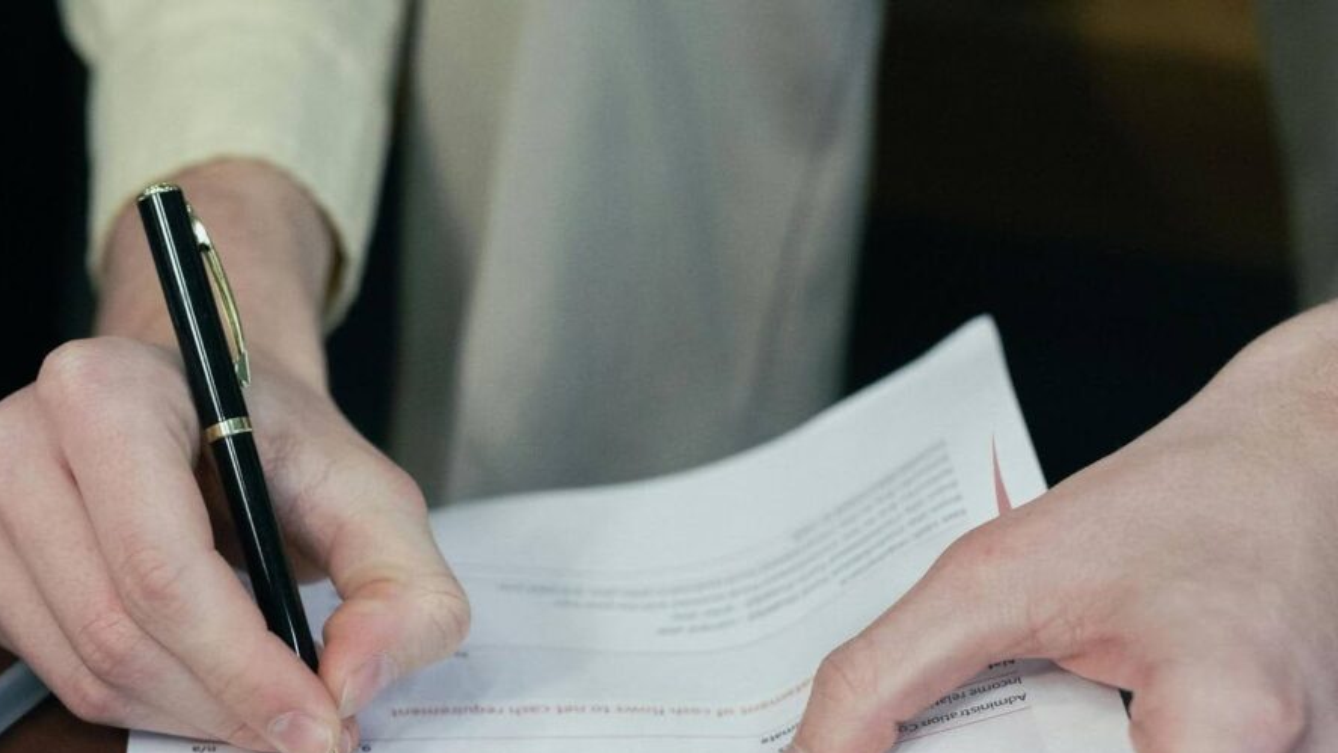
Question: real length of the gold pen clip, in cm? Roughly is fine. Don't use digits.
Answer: four centimetres

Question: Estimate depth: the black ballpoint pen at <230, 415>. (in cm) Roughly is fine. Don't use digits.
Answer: forty-four centimetres

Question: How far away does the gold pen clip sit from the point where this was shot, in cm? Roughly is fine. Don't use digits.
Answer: forty-six centimetres

